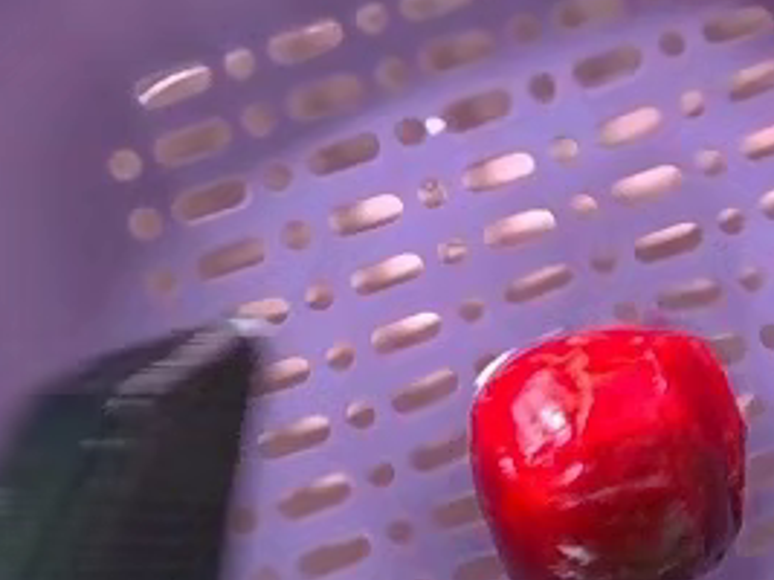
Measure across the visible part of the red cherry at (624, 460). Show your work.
Real span ≈ 3.1 cm
Opposite edges: (479, 500), (742, 428)
Apparent span = √((742 - 479)² + (500 - 428)²) = 273 px
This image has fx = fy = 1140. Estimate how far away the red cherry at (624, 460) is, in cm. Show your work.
Depth = focal length × real span / apparent span = 1140 × 3.1 / 273 = 12.9 cm
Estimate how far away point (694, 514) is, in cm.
12.5
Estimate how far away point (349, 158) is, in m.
0.146
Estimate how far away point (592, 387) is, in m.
0.124
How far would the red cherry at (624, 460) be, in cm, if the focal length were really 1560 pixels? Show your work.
Depth = focal length × real span / apparent span = 1560 × 3.1 / 273 = 17.7 cm
